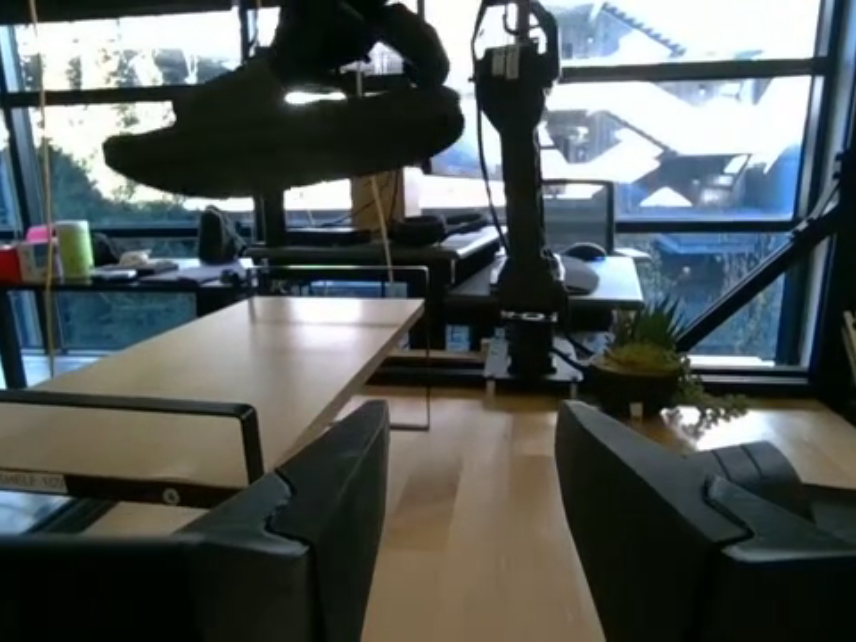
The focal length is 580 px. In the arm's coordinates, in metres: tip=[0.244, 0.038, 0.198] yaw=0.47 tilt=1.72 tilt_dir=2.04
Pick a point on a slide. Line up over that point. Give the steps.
Slide: at (286, 127)
Where the gripper would land: below the picture
Error right in the picture ~ -0.100 m
Error up in the picture ~ 0.282 m
Picture right, in the arm's axes = (cos(yaw), sin(yaw)) = (cos(0.47), sin(0.47)) = (0.892, 0.453)
Picture up, in the arm's axes = (-sin(yaw), cos(yaw)) = (-0.453, 0.892)
Move = error right * picture right + error up * picture up = -0.100 * (0.892, 0.453) + 0.282 * (-0.453, 0.892) = (-0.217, 0.206) m
Goal = tip + move = (0.244, 0.038) + (-0.217, 0.206) = (0.027, 0.244) m
Length of the move = sqrt((-0.217)**2 + 0.206**2) = 0.299 m
Lined up before moving (within 0.02 m)? 0.299 >= 0.02, so no
